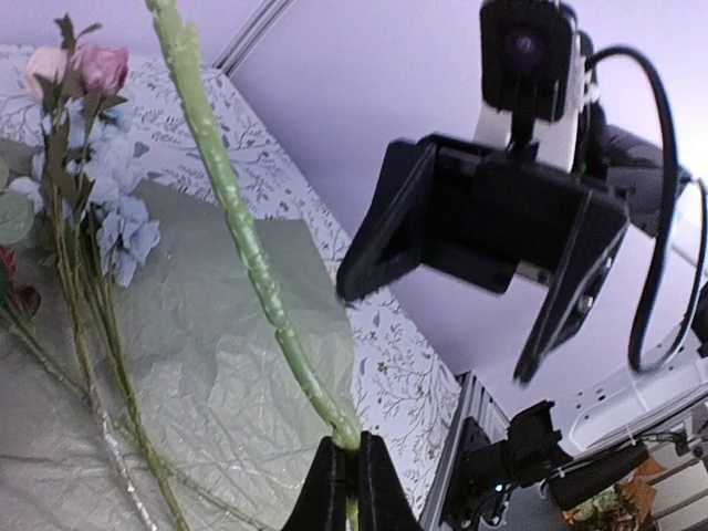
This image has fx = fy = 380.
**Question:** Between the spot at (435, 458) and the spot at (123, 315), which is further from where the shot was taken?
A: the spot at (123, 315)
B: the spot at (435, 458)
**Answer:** B

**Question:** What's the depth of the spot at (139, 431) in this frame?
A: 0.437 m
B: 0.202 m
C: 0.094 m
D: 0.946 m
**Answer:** B

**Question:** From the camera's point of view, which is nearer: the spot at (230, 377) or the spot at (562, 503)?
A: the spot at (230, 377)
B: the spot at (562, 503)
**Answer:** A

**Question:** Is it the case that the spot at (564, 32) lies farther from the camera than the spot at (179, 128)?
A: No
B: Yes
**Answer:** A

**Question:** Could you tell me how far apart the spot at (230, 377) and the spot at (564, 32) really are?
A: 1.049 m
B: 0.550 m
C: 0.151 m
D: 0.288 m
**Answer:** D

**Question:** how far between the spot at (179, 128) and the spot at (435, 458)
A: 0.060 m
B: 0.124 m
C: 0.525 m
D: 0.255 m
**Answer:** C

